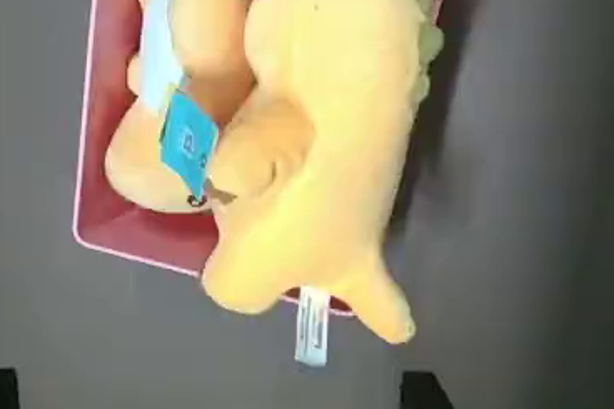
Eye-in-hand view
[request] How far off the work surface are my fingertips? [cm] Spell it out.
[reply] forty-two centimetres
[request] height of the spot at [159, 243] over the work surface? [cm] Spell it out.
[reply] seven centimetres
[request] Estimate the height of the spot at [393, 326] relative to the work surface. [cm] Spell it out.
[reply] seventeen centimetres
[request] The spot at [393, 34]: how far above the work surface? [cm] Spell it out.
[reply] sixteen centimetres
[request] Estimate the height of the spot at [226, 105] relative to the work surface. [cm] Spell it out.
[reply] thirteen centimetres
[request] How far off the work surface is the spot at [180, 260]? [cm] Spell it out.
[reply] eight centimetres
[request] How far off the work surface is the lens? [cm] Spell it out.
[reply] fifty-five centimetres
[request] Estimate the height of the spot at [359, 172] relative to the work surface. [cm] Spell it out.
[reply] seventeen centimetres
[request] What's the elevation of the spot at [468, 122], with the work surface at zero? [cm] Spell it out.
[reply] zero centimetres
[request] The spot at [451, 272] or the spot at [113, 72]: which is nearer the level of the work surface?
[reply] the spot at [451, 272]
